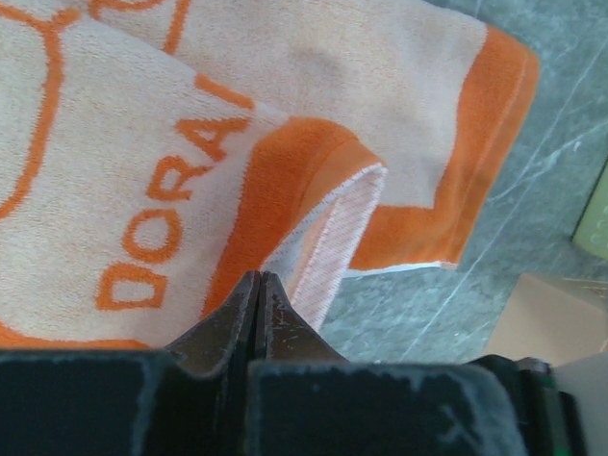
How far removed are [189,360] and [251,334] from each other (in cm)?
2.1

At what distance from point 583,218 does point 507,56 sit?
0.843ft

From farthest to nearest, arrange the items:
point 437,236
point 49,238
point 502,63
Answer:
point 437,236, point 502,63, point 49,238

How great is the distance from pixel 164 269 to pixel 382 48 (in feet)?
0.550

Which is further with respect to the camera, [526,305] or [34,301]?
[526,305]

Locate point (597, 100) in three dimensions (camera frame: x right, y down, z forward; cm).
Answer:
(25.9, -11.3, 37.9)

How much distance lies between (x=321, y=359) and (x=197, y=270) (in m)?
0.156

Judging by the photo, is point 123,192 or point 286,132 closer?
point 123,192

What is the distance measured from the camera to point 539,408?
139mm

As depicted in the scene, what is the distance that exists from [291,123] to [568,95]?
27.0 cm

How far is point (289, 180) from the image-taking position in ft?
0.722

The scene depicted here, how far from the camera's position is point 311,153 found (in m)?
0.219

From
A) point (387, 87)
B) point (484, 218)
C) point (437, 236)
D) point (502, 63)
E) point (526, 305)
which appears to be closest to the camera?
point (387, 87)

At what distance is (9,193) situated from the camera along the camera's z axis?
0.158 m

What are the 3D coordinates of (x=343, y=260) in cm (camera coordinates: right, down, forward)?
(1.8, 1.5, 19.1)

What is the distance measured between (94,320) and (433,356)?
31.6 centimetres

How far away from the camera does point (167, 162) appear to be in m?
0.188

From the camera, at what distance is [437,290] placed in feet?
1.200

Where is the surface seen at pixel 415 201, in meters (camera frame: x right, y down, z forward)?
(0.076, -0.018, 0.292)

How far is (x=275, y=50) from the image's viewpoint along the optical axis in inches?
7.97

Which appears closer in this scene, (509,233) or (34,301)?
(34,301)

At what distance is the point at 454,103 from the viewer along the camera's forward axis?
27.3 cm

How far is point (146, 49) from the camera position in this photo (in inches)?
6.42
